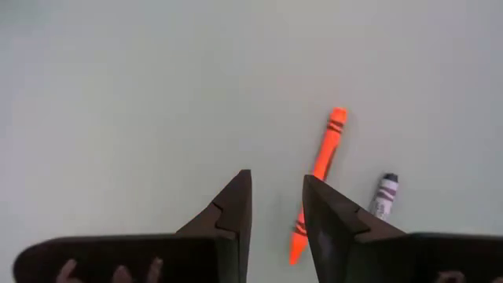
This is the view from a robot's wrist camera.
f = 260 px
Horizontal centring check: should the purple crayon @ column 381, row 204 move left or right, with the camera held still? left
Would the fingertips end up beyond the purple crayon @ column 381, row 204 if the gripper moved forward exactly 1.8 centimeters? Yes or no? No.
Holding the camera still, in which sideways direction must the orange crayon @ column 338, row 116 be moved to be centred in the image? left
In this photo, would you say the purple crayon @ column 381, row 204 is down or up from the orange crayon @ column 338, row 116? down
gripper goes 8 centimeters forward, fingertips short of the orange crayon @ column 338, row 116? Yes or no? No.
